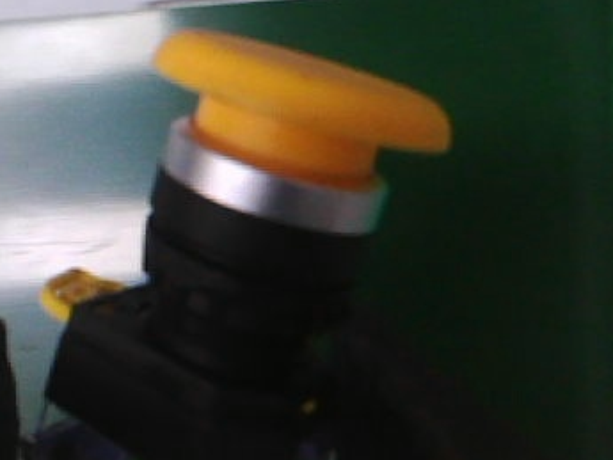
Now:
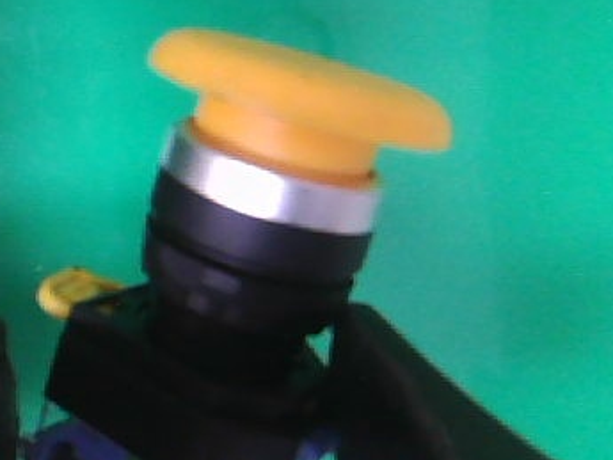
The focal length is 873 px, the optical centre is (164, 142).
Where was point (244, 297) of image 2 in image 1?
moved
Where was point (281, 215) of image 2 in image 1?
moved
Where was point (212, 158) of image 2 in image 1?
moved
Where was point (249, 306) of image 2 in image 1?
moved
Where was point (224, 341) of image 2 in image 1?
moved
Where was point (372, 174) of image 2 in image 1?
moved
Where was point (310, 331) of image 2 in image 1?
on the gripper
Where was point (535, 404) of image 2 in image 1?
out of view
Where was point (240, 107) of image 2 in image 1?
moved
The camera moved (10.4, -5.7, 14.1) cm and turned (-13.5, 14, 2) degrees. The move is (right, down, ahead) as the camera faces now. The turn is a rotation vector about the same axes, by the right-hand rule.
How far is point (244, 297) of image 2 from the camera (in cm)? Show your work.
Match in image 1: it moved, so can't triangulate
Depth ≈ 10.1 cm
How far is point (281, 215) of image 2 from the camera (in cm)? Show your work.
Match in image 1: it moved, so can't triangulate
Depth ≈ 10.0 cm
